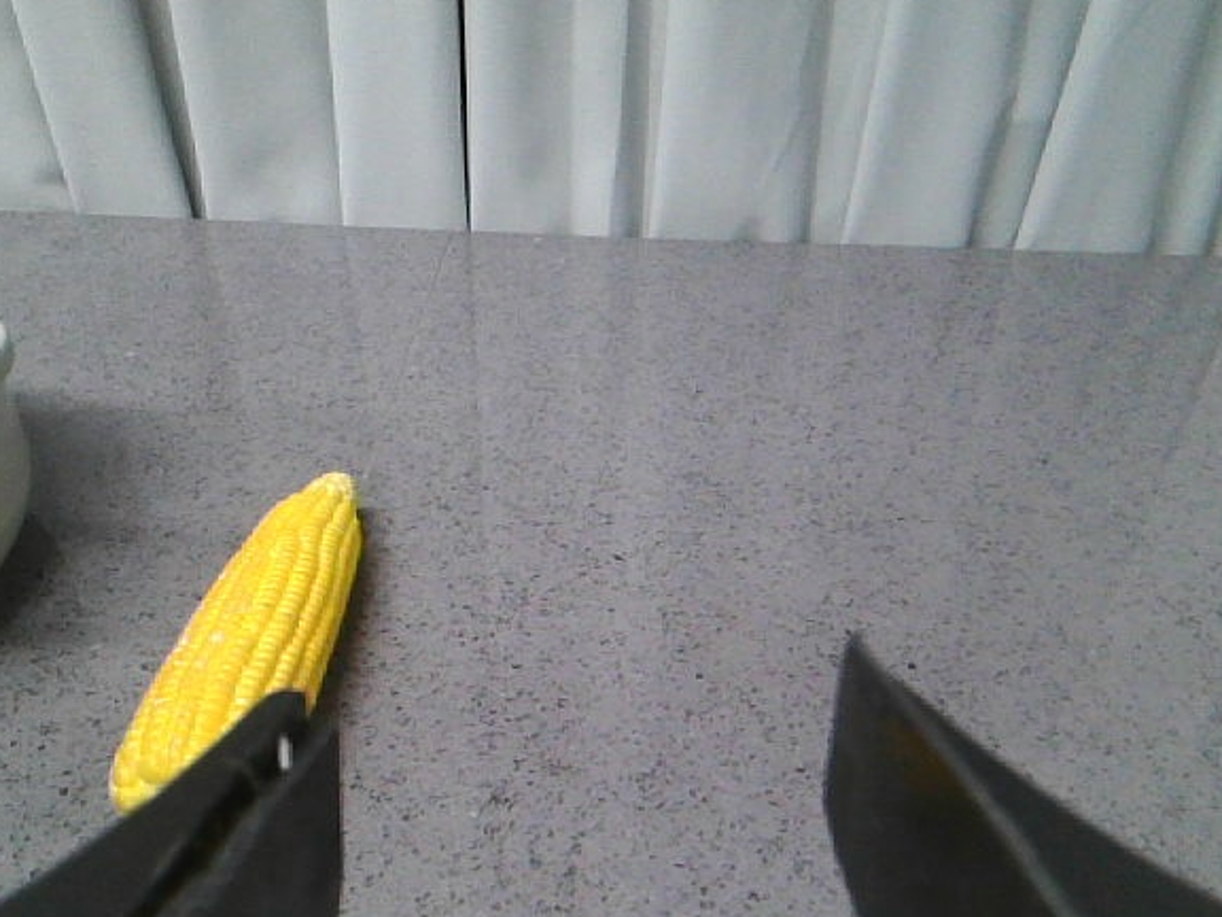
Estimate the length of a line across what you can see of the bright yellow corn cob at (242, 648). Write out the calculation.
Actual span ≈ 4.8 cm
Opposite edges: (193, 618), (314, 693)
Span in pixels = √((314 - 193)² + (693 - 618)²) = 142 px
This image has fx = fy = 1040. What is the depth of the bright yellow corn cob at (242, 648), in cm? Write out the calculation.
Distance from the camera = focal length × actual span / span in pixels = 1040 × 4.8 / 142 = 35.2 cm
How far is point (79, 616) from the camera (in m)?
0.422
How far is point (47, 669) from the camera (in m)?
0.397
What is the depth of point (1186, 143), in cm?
69.6
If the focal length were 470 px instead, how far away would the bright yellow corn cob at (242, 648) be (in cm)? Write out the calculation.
Distance from the camera = focal length × actual span / span in pixels = 470 × 4.8 / 142 = 15.9 cm
